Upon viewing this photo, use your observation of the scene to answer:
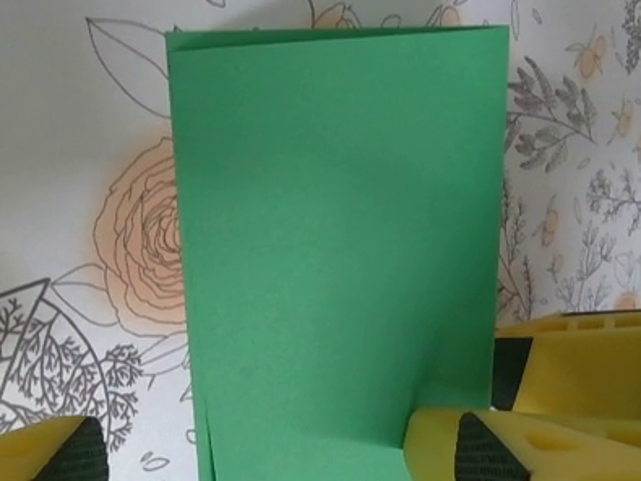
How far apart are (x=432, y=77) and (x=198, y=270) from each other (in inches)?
2.74

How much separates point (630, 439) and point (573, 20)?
14.9 centimetres

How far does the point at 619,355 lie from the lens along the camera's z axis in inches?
7.86

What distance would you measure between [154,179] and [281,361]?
0.166ft

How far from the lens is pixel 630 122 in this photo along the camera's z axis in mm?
278

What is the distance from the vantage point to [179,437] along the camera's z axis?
137 millimetres

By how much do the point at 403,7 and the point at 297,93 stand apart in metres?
0.050

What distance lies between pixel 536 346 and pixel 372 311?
3.09 inches

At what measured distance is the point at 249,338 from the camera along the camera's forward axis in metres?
0.138

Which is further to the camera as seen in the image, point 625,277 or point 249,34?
point 625,277

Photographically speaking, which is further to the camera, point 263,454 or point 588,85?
point 588,85

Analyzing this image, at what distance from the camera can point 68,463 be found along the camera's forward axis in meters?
0.078

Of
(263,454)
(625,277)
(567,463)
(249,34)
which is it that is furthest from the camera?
(625,277)

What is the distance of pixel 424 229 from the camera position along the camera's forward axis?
16.0cm

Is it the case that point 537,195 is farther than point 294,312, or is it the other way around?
point 537,195

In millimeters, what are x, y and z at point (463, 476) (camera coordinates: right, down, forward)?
(20, 34, 95)

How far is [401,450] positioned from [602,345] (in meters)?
0.074

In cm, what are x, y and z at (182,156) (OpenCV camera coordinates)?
(-2.7, -1.6, 12.2)

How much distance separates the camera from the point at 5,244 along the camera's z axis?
0.102 m

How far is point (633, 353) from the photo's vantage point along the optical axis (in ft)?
0.651

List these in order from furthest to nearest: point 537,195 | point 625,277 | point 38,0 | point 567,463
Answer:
point 625,277 → point 537,195 → point 38,0 → point 567,463

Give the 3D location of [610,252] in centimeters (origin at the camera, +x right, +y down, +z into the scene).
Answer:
(12.8, 0.5, 29.1)

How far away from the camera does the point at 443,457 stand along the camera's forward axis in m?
0.152
